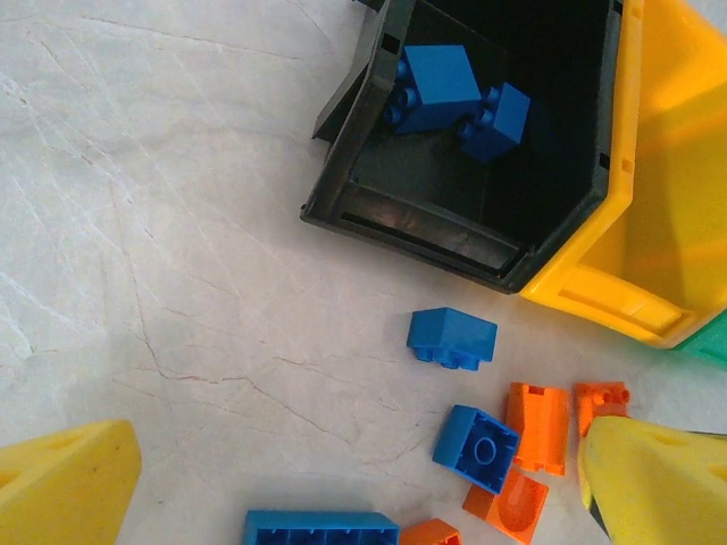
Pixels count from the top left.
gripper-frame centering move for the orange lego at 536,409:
Right: 94 mm, then down: 94 mm
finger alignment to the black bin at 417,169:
Right: 34 mm, then up: 15 mm
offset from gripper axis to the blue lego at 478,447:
Right: 61 mm, then down: 106 mm
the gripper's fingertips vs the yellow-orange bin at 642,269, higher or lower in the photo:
Lower
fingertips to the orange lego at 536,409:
172 mm
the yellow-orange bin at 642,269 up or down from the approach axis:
Down
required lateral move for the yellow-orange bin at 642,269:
Right
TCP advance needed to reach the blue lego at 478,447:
95 mm
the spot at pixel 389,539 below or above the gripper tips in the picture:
Below
